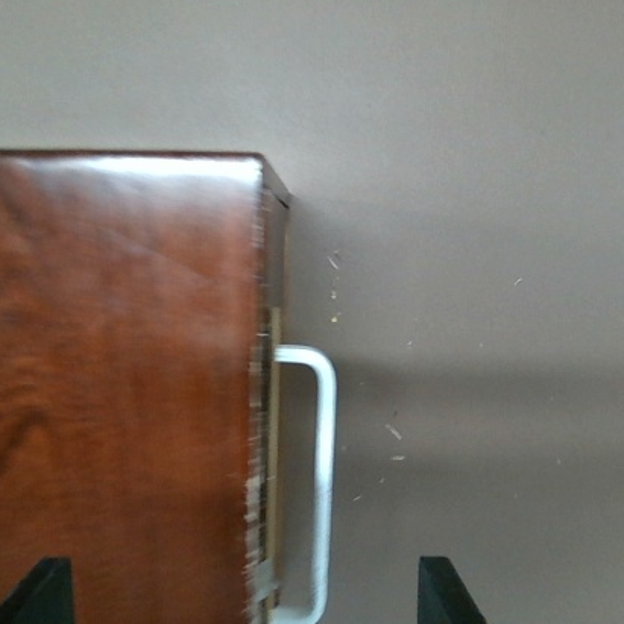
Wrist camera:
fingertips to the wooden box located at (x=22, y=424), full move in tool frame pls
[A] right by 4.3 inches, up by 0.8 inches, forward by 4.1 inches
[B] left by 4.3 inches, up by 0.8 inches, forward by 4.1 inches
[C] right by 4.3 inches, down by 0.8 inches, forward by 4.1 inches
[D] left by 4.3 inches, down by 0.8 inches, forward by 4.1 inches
[B]
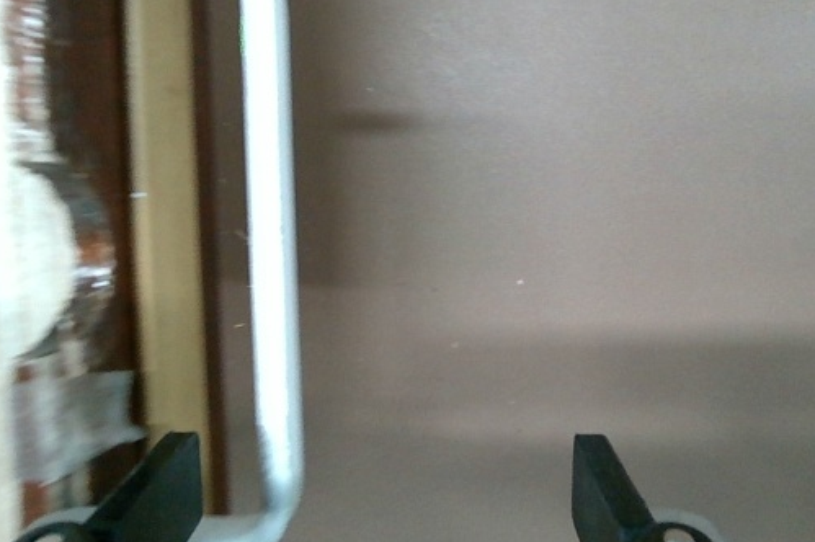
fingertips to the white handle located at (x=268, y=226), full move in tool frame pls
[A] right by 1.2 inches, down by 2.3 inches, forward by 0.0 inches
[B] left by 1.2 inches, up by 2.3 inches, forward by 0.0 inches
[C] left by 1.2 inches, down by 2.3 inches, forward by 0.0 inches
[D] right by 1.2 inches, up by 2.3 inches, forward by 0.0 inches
[B]
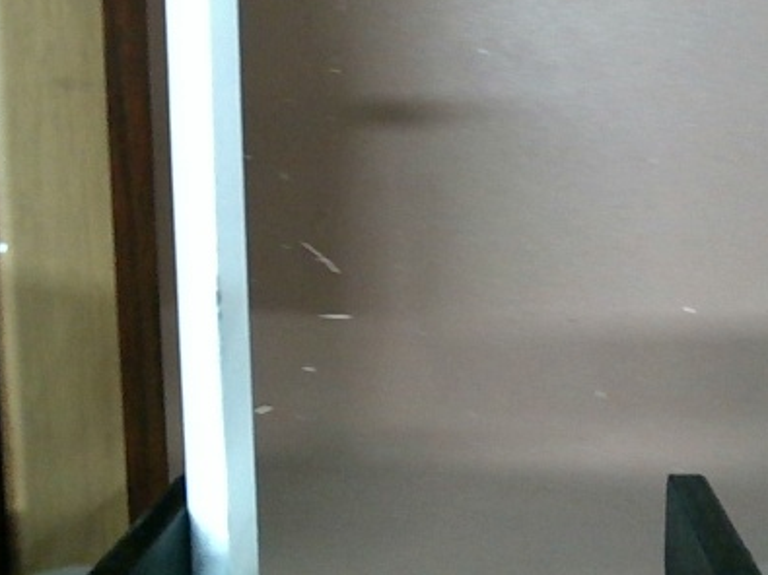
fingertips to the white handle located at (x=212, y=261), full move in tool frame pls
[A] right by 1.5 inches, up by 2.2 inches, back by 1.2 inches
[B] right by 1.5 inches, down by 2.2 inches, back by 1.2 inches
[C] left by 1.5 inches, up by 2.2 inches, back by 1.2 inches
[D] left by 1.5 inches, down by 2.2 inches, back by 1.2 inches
[C]
